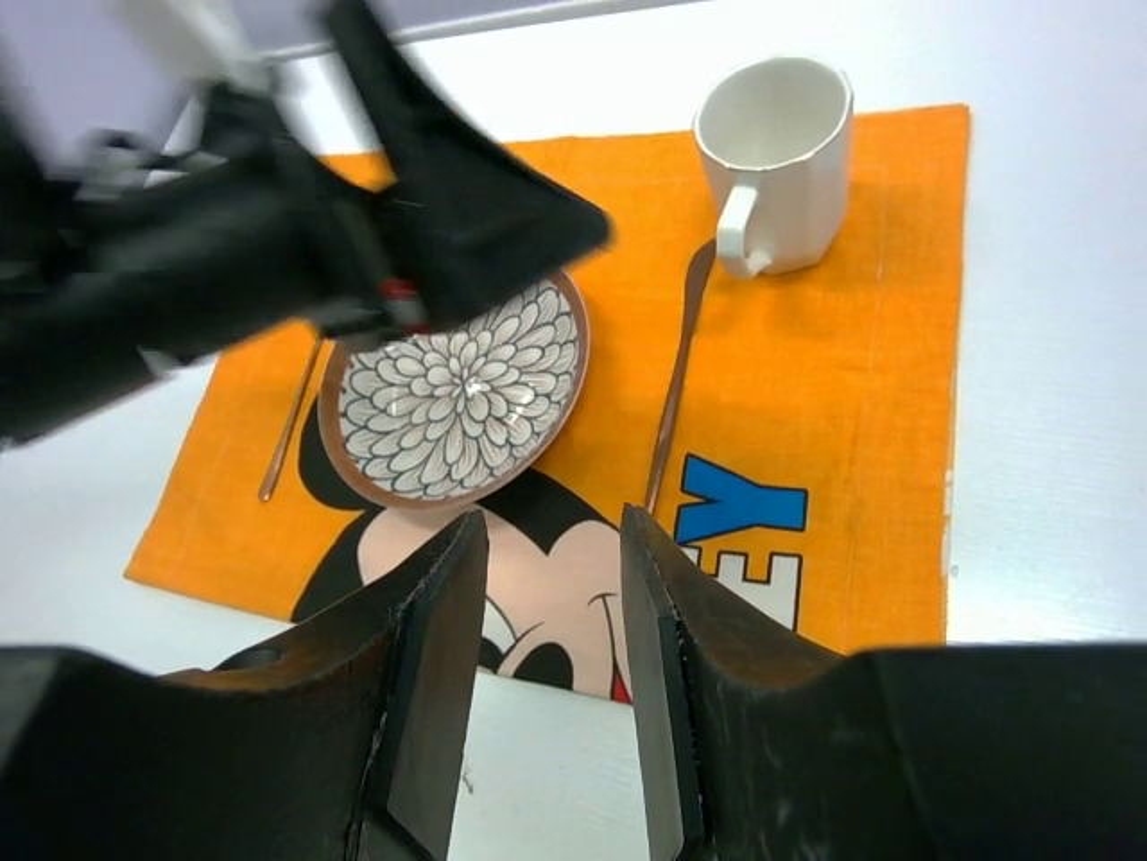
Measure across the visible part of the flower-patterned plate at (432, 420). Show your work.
Physical size: about 18.9 cm
Edge pixels: (326, 451), (584, 364)
Apparent size = sqrt((584 - 326)^2 + (451 - 364)^2) = 272 px
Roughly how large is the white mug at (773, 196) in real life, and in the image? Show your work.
Physical size: about 12.0 cm
Edge pixels: (773, 58), (773, 273)
Apparent size = 273 - 58 = 215 px
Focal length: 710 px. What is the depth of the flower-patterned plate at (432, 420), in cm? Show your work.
Depth = focal length * physical size / apparent size = 710 * 18.9 / 272 = 49.3 cm
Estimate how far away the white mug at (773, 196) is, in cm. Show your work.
Depth = focal length * physical size / apparent size = 710 * 12.0 / 215 = 39.6 cm
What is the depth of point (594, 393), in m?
0.471
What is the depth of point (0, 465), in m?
0.654
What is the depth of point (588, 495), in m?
0.444
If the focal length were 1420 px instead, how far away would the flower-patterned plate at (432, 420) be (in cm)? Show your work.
Depth = focal length * physical size / apparent size = 1420 * 18.9 / 272 = 98.7 cm
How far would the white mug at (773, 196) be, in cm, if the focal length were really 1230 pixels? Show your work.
Depth = focal length * physical size / apparent size = 1230 * 12.0 / 215 = 68.7 cm
